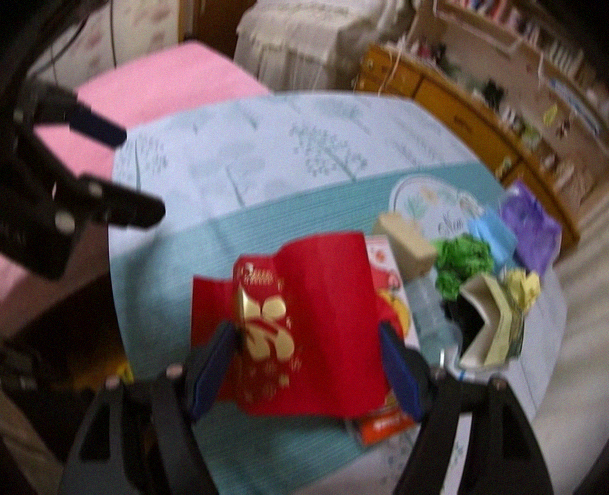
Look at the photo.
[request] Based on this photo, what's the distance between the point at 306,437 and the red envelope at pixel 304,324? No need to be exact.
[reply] About 4 inches, straight-line.
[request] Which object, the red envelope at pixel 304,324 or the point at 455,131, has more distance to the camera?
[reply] The point at 455,131.
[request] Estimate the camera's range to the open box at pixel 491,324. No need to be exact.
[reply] The open box at pixel 491,324 sits about 6 inches away.
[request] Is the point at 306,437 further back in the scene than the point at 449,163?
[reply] Nope
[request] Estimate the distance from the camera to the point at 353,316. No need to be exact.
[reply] Maybe 4 inches.
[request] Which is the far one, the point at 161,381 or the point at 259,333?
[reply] The more distant is the point at 259,333.
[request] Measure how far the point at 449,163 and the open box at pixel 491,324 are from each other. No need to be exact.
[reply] Roughly 12 inches in a straight line.
